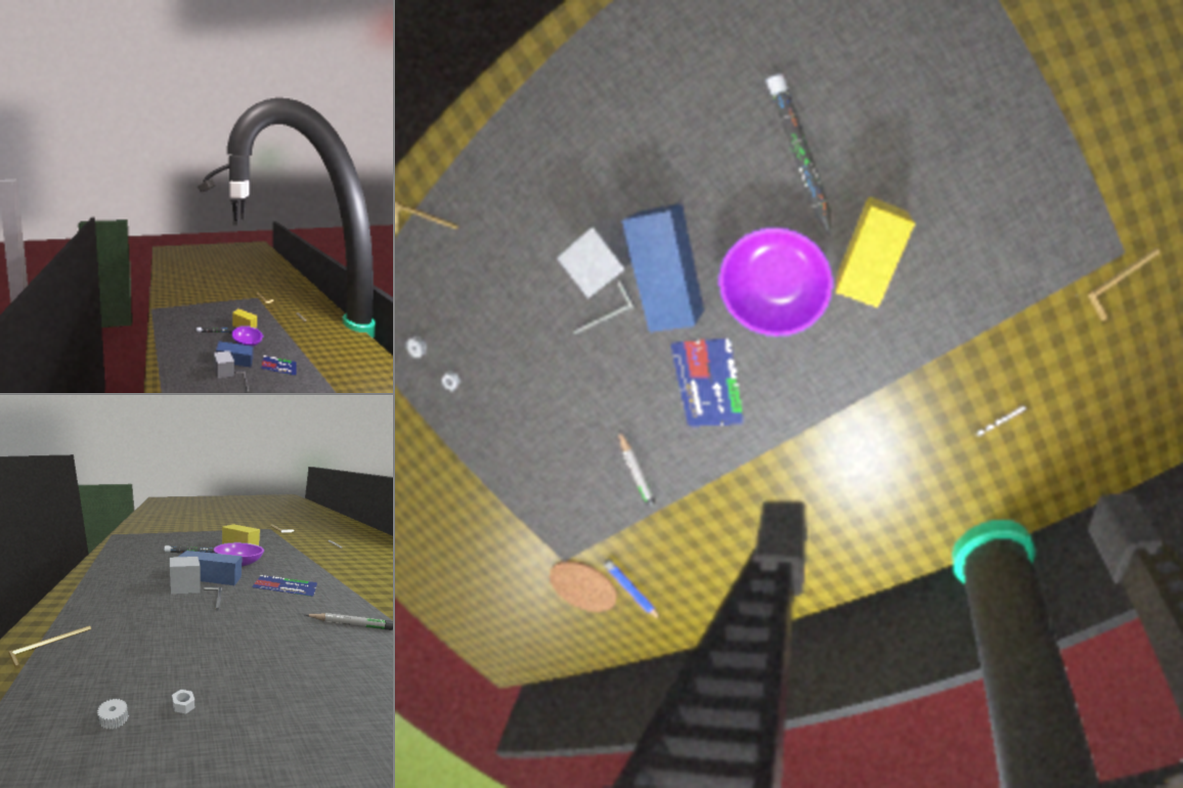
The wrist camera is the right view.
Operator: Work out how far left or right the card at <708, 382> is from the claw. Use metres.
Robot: left: 0.142
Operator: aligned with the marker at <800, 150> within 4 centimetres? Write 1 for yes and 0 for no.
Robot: 0
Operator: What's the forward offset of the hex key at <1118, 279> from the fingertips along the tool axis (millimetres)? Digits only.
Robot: 331
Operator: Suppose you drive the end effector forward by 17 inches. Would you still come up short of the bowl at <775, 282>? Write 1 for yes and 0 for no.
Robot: 0
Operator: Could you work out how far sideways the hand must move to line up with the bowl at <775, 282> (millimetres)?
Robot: left: 78
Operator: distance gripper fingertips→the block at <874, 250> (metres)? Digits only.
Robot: 0.292
